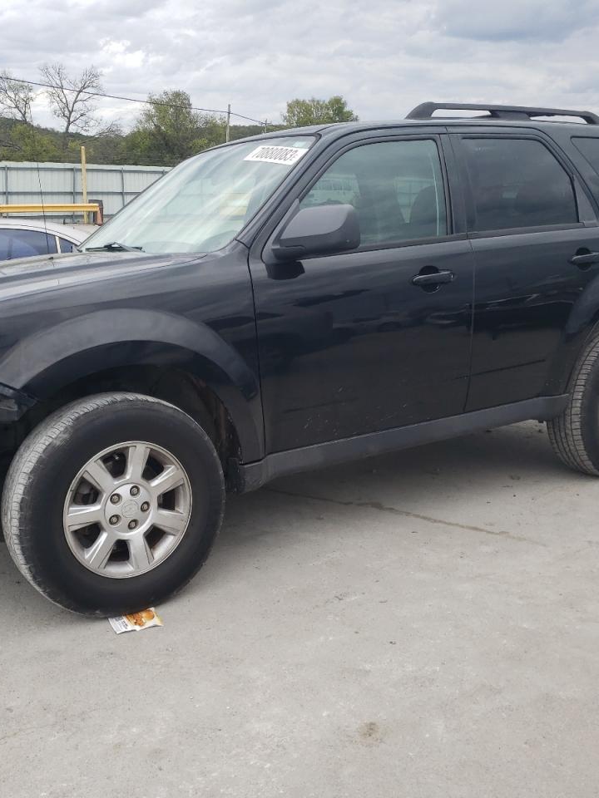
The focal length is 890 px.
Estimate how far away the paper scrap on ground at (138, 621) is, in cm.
340.8
